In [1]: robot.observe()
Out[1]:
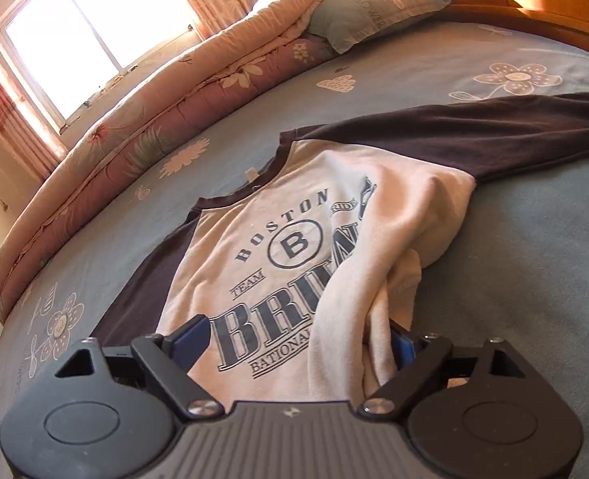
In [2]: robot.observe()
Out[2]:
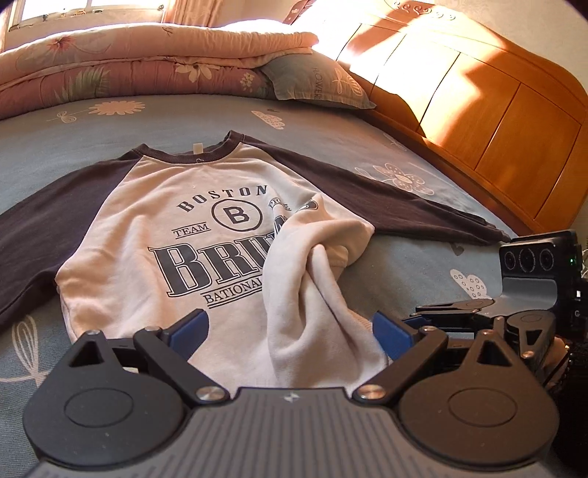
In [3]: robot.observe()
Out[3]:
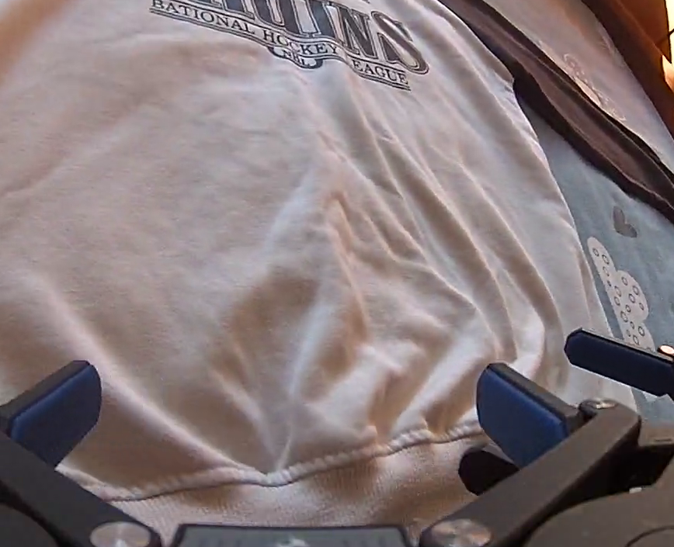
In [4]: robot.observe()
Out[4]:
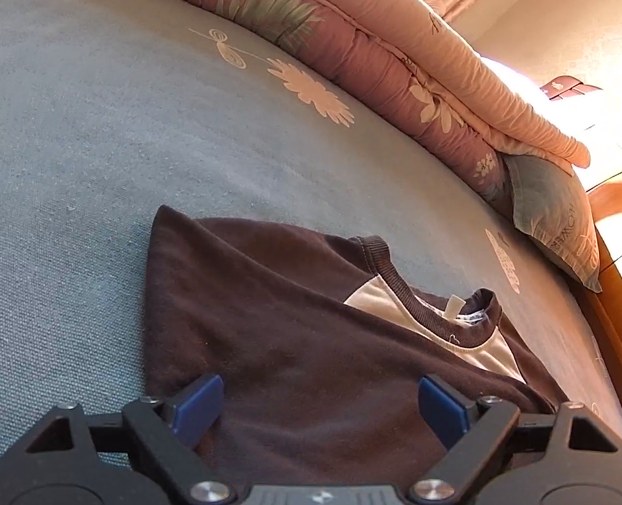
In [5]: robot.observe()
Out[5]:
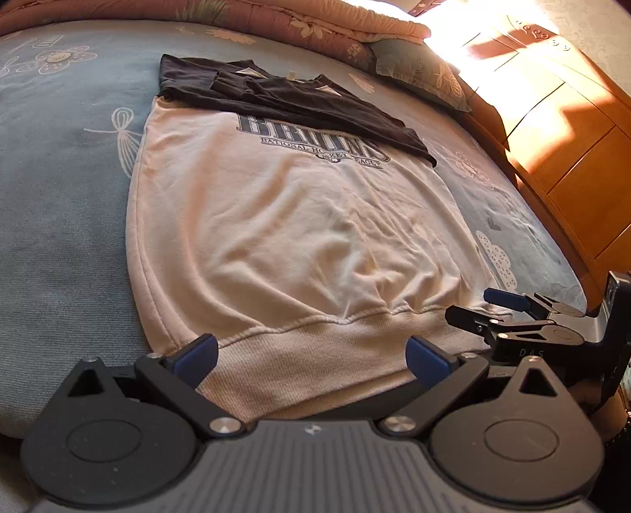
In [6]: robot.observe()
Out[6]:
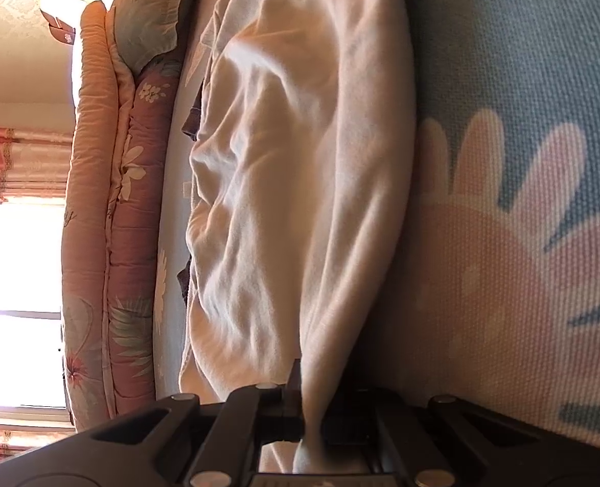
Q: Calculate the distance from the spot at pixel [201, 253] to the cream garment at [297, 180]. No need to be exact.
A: 100 millimeters.
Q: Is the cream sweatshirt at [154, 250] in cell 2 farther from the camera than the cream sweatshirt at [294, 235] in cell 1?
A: Nope.
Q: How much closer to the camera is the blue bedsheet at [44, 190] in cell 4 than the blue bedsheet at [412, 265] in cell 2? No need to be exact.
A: 194 millimeters.
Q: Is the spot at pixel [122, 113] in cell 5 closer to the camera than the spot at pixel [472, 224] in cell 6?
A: Nope.
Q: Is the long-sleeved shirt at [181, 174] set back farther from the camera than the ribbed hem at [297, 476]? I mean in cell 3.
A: Yep.
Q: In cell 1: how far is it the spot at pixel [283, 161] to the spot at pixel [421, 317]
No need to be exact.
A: 284 millimeters.
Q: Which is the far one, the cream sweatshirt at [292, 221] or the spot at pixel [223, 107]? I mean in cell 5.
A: The spot at pixel [223, 107].
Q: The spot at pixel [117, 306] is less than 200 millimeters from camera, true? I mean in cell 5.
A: Yep.
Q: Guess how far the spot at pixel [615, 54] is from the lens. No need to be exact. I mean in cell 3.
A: 886 millimeters.
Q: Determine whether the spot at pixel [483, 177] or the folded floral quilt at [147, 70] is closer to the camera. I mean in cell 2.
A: The folded floral quilt at [147, 70].
